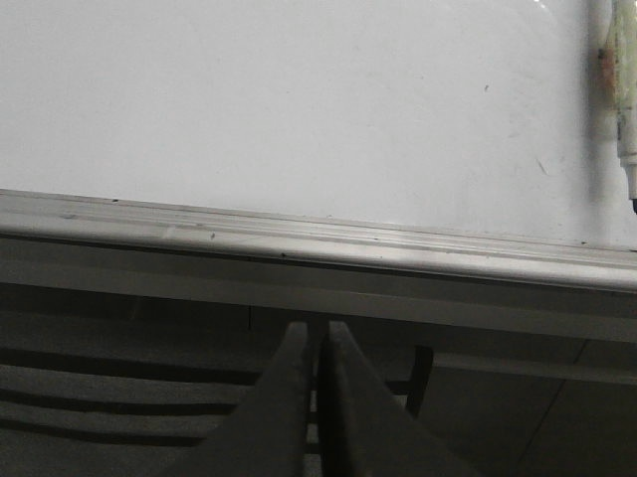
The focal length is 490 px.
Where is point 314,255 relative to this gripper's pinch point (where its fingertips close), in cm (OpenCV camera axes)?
(-0.2, -1.7, 10.0)

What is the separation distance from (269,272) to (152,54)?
0.113m

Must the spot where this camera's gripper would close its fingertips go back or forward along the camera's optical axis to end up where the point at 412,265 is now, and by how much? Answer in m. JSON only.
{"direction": "forward", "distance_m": 0.100}

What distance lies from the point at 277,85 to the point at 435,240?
100 millimetres

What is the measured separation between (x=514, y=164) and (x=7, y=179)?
22.9 cm

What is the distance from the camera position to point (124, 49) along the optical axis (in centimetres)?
22.7

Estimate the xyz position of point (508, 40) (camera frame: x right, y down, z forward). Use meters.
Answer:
(0.084, -0.080, 0.221)

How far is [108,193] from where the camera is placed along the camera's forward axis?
0.738 ft

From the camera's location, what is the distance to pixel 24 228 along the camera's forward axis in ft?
0.723

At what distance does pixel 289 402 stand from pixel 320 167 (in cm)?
15.4

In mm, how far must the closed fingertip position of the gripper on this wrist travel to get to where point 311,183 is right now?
117

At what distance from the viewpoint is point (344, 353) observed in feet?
0.312

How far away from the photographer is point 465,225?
22.1 cm

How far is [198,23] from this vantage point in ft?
0.743

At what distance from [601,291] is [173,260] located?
0.189m

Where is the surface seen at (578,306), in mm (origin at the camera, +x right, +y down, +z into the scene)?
(116, 39, 220)

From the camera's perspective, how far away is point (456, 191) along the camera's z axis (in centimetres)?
22.1

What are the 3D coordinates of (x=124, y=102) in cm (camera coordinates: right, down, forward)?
(-8.9, -5.3, 22.5)

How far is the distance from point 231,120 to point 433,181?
9.6cm

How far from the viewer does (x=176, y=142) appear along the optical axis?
224 mm

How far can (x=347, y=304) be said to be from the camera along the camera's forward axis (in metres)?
0.229

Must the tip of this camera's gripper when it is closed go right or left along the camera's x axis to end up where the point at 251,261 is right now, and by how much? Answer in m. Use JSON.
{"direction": "left", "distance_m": 0.030}
